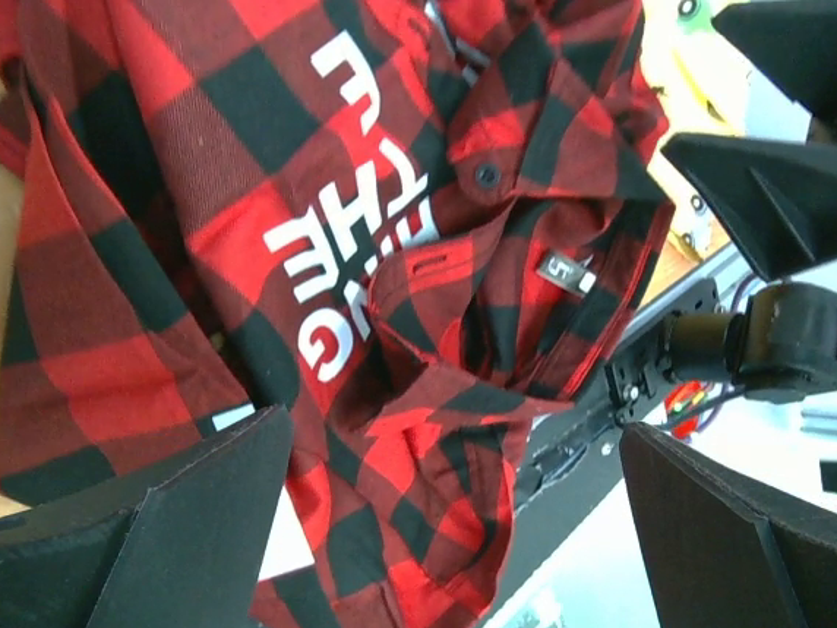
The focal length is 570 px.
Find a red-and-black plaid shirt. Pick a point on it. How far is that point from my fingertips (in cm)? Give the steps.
Where the fingertips would meet: pixel (452, 427), depth ≈ 14.9 cm
Red-and-black plaid shirt: pixel (334, 186), depth ≈ 23.4 cm
Ahead = object depth − fingertip depth = 23.4 − 14.9 = 8.5 cm
Right of the fingertips ≈ -4.9 cm
Down from the fingertips ≈ -8.8 cm
Distance = √(ahead² + right² + down²) = √(8.5² + (-4.9)² + (-8.8)²) = 13.2 cm
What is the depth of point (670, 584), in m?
0.113
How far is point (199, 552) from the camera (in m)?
0.099
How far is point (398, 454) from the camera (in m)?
0.305
